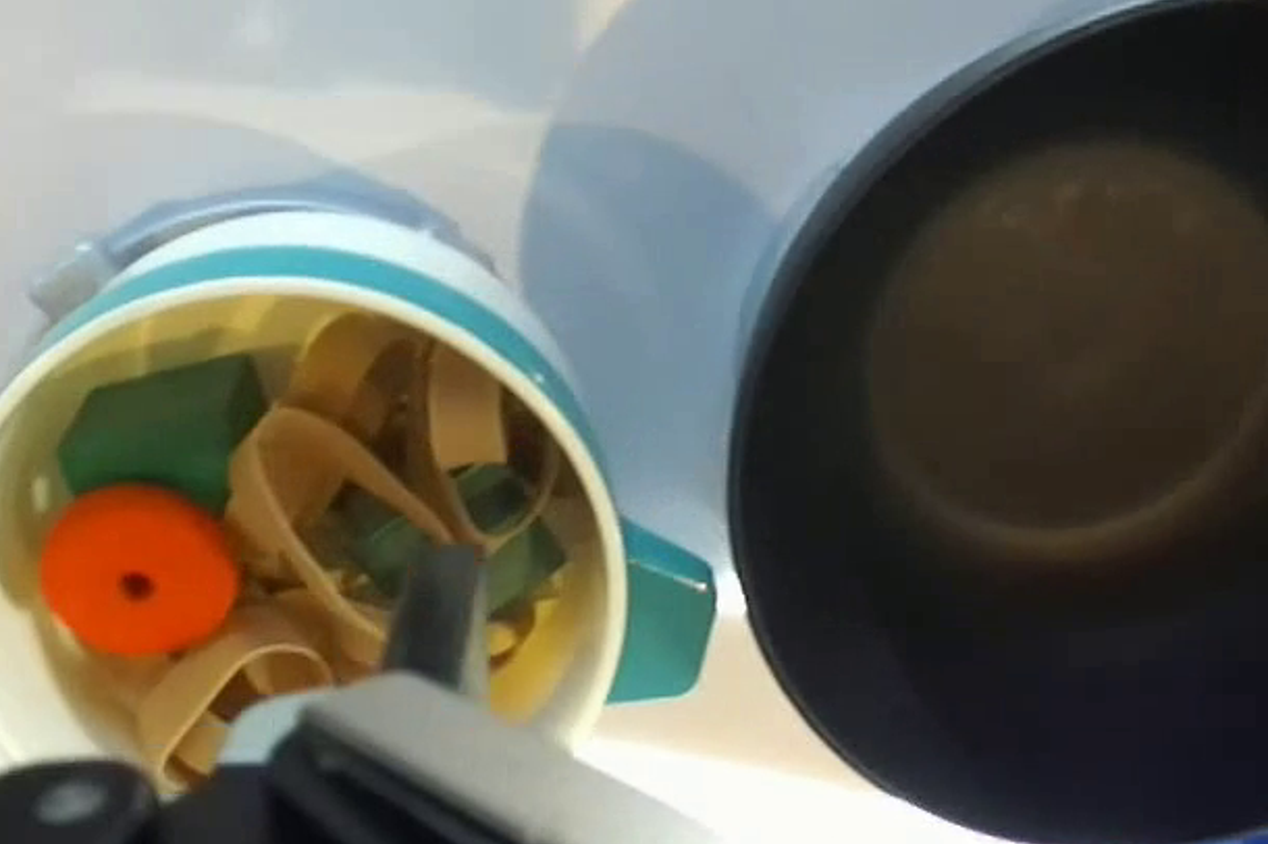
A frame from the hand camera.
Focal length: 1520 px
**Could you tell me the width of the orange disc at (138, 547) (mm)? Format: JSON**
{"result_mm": 38}

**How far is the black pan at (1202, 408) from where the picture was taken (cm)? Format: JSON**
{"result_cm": 33.2}

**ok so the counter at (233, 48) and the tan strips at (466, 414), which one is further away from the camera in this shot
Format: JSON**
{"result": "counter"}

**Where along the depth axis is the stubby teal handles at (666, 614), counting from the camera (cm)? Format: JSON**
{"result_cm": 28.7}

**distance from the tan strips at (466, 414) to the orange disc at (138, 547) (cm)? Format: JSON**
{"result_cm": 6.9}

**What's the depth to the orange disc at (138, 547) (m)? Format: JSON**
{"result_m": 0.287}

